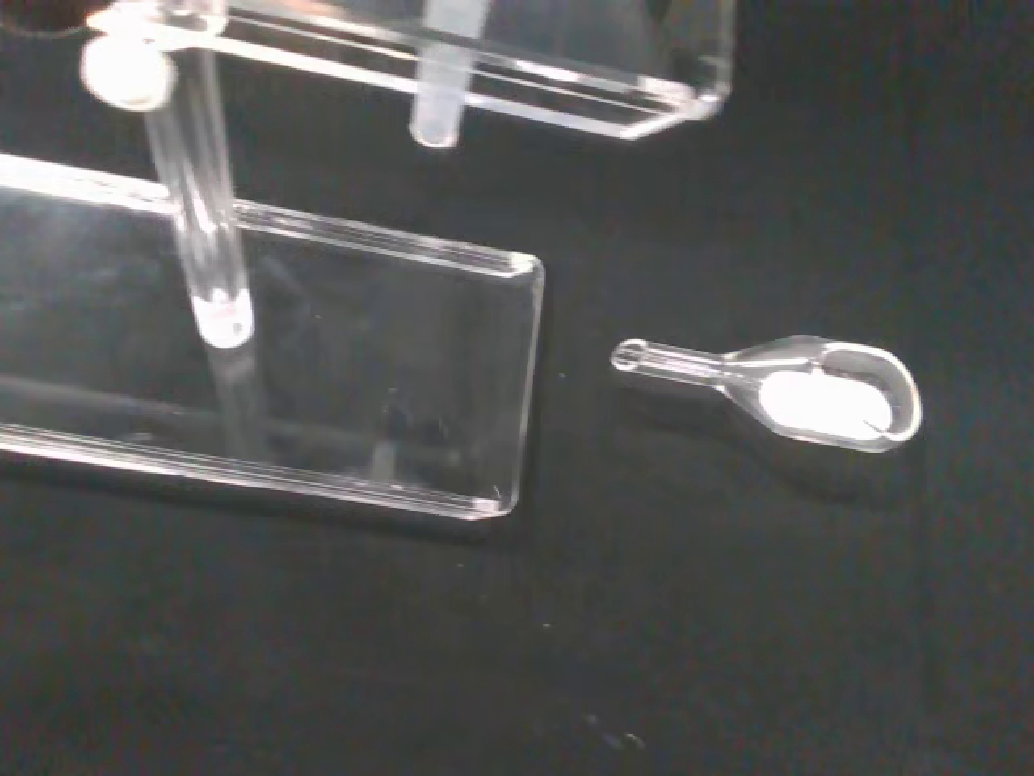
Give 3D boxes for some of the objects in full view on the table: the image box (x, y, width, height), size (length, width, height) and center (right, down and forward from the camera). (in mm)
- clear glass scoop: [611, 336, 312, 117]; [104, 31, 25]; [87, -2, 336] mm

